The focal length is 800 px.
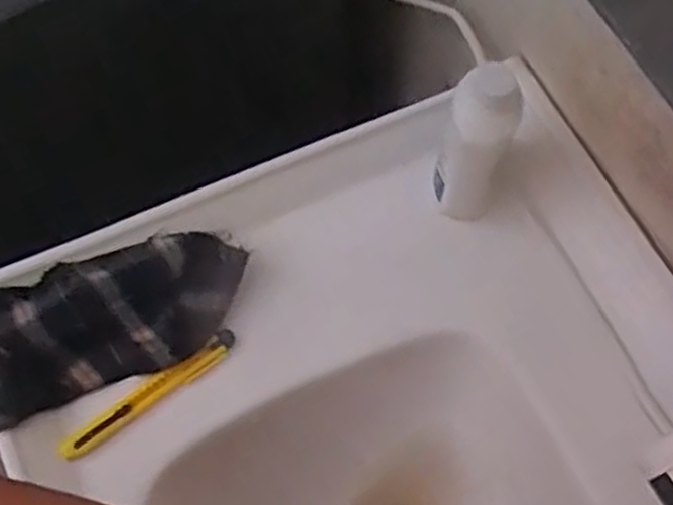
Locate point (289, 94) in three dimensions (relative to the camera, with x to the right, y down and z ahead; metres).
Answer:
(-0.047, -0.159, 0.811)

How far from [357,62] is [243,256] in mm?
313

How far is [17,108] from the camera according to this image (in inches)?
26.01

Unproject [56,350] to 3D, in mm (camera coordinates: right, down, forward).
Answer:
(-186, 65, 533)

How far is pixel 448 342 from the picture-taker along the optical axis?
0.586m

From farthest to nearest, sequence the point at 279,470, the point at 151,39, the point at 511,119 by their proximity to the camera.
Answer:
1. the point at 151,39
2. the point at 279,470
3. the point at 511,119

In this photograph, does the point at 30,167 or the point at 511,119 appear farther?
the point at 30,167

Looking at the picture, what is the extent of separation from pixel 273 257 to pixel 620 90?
27.6 centimetres

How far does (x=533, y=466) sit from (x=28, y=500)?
1.240 ft

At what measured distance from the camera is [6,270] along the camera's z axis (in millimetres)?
573

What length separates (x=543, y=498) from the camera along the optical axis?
60.6 centimetres

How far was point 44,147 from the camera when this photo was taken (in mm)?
705

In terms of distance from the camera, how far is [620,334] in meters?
0.599

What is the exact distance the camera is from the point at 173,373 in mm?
557

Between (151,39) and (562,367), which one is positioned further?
(151,39)

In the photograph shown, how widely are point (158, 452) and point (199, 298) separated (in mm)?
110

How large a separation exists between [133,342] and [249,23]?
335mm

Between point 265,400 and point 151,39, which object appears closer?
point 265,400

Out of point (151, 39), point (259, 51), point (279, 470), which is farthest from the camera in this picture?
point (259, 51)

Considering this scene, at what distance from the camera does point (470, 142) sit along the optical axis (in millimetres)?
542

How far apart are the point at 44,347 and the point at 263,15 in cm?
36.8

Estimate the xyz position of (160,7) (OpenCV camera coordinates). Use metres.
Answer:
(-0.145, -0.202, 0.666)

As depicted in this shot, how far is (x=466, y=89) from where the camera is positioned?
21.41 inches
